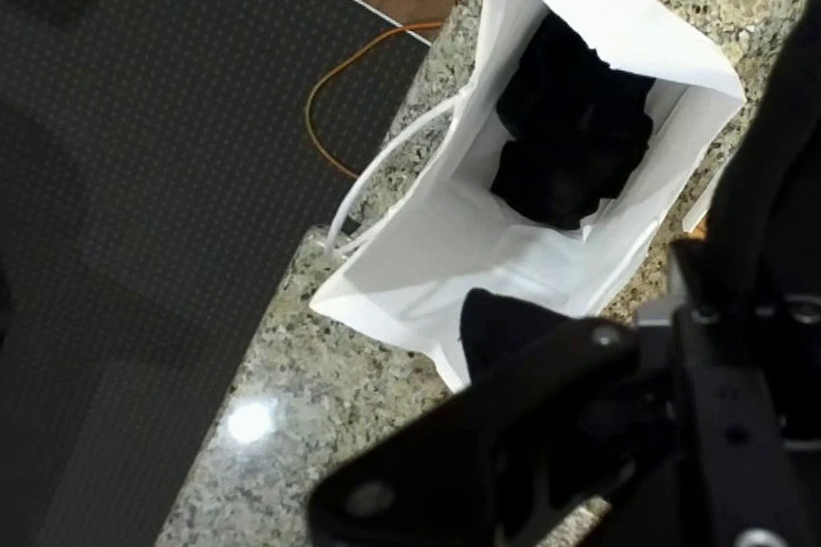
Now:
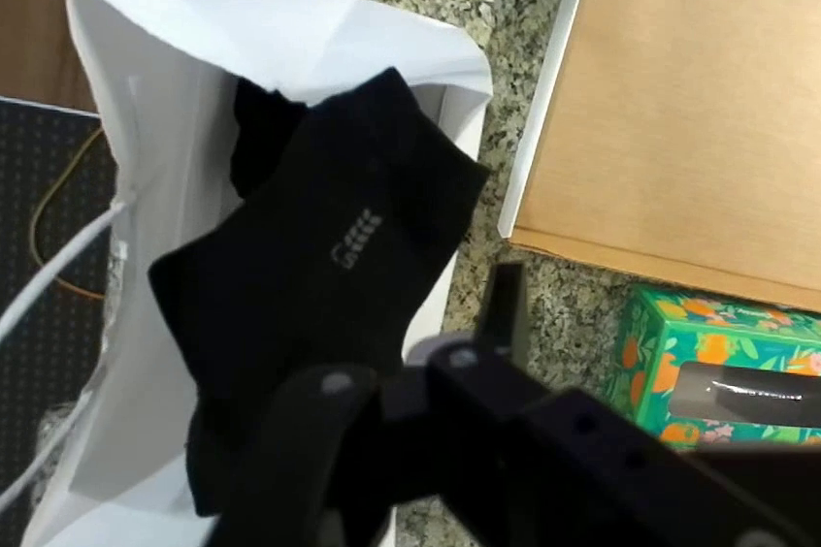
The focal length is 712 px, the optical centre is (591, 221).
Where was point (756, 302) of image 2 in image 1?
out of view
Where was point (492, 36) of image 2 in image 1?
[741, 60]
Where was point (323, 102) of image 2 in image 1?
[617, 68]
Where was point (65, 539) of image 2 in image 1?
[334, 304]
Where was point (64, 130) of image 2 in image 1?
[365, 24]
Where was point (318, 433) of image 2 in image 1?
on the gripper
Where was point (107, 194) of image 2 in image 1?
[374, 85]
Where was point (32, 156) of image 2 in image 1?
[335, 36]
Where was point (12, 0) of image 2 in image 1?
out of view
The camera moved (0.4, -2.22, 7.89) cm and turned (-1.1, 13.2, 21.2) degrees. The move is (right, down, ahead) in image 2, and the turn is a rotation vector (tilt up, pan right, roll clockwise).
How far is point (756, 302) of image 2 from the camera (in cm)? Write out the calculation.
In image 1: out of view, so can't triangulate
Depth by eye ~ 71.5 cm
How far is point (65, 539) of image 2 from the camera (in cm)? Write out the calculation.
In image 1: (334, 304)
Lens distortion: small
Corrected for the turn = (334, 304) rotated by (1.1, -13.2, -21.2) degrees = (186, 428)
Shift in x = 186 - 65 = 121 px
Pixels from centre = 186 - 591 = -405 px
Depth = (focal length * move right - pixels from centre * move ahead) / shift = (712 * 0.4 - (-405) * 7.89) / 121 = (284.8 - (-3195.45)) / 121 = 3480.25 / 121 = 28.8 cm
